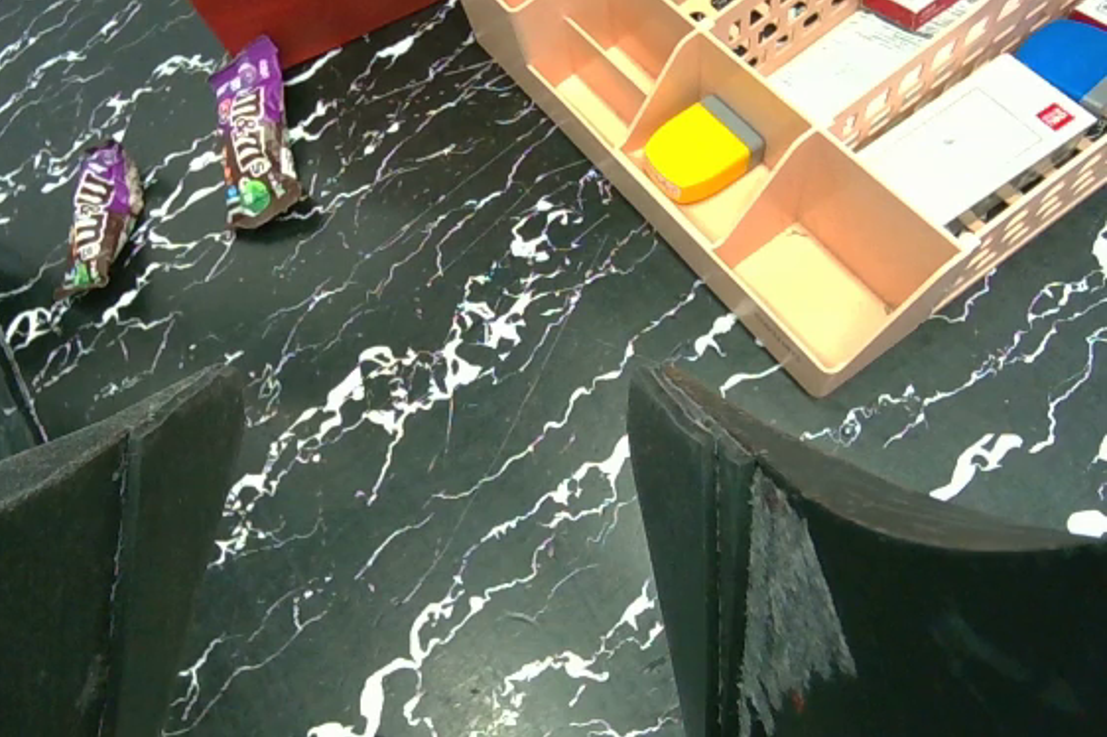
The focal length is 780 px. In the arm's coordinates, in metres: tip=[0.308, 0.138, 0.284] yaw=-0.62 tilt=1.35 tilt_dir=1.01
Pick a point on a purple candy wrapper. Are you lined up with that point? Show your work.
Purple candy wrapper: at (260, 170)
Spot straight below the gripper: (596, 557)
Offset right in the image ≈ -0.196 m
Offset up in the image ≈ 0.247 m
Image right, in the arm's axes = (cos(yaw), sin(yaw)) = (cos(-0.62), sin(-0.62)) = (0.814, -0.581)
Image up, in the arm's axes = (-sin(yaw), cos(yaw)) = (0.581, 0.814)
Move = offset right · image right + offset up · image up = -0.196 · (0.814, -0.581) + 0.247 · (0.581, 0.814) = (-0.016, 0.315) m
Goal = tip + move = (0.308, 0.138) + (-0.016, 0.315) = (0.292, 0.453) m
Length of the move = √((-0.016)² + 0.315²) = 0.315 m
Lined up (within 0.02 m)? 0.315 ≥ 0.02, so no
